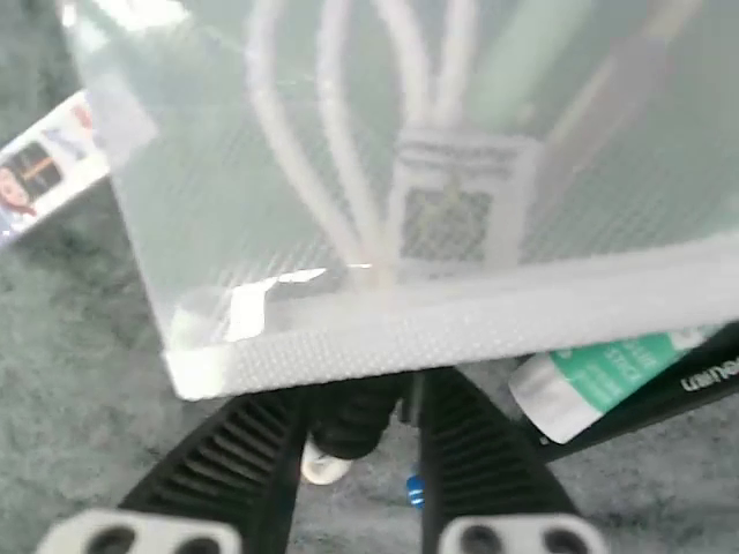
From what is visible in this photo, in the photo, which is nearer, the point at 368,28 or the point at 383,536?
the point at 368,28

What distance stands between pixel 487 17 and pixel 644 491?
129 millimetres

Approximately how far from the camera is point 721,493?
0.142 metres

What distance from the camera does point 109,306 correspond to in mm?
143

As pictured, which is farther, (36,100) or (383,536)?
(383,536)

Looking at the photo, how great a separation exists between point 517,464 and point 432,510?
0.018 metres

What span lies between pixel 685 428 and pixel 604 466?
0.023 metres

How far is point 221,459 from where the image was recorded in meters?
0.091

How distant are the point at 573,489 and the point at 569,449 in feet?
0.066

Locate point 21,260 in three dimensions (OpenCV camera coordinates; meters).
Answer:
(-0.097, -0.005, 0.141)

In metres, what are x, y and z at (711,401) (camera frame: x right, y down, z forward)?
(0.081, 0.030, 0.127)

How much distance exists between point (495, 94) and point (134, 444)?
14.1 centimetres

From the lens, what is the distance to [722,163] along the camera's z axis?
0.372 feet

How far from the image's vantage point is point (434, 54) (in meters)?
0.112

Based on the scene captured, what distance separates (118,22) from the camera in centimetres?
11.6

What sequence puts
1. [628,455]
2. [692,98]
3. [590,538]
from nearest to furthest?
[590,538] → [692,98] → [628,455]

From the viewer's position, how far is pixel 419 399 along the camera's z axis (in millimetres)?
113

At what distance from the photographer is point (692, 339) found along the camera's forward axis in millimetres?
113

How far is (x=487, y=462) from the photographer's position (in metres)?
0.092

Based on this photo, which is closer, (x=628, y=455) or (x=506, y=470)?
(x=506, y=470)

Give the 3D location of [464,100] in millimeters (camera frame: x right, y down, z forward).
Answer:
(18, -39, 114)

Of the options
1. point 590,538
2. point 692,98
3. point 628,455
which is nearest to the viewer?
point 590,538

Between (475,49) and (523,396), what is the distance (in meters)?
0.078
